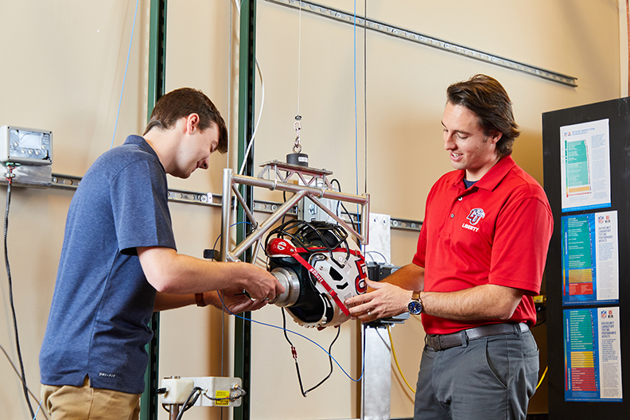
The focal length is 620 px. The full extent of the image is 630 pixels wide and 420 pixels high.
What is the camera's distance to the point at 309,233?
1996mm

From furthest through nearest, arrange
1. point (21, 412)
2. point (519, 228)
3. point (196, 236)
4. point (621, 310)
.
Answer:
1. point (621, 310)
2. point (196, 236)
3. point (21, 412)
4. point (519, 228)

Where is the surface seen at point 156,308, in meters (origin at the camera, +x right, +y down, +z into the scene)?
(-0.52, 0.32, 2.03)

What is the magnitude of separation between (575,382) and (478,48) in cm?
208

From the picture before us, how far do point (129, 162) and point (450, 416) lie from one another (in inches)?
51.1

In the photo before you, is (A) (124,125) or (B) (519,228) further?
(A) (124,125)

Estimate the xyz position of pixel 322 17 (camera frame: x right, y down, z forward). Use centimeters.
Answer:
(4, -101, 329)

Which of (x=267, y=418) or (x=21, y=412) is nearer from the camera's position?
(x=21, y=412)

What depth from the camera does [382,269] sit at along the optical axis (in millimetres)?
3189

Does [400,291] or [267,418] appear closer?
[400,291]

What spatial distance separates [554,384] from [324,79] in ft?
7.01

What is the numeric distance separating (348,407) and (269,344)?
0.58 meters

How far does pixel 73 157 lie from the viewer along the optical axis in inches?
99.0

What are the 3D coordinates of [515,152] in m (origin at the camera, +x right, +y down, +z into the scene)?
(1.31, -0.38, 4.06)

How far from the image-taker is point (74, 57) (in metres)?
2.55

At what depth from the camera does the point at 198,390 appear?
233 cm

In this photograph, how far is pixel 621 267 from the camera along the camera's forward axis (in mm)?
3396

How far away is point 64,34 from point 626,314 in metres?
3.10

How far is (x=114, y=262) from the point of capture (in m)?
1.59

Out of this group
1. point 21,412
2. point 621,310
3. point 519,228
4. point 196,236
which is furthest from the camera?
point 621,310

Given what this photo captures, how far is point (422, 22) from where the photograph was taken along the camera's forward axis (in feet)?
12.1

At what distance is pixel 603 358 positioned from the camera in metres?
3.40

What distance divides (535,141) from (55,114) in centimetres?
303
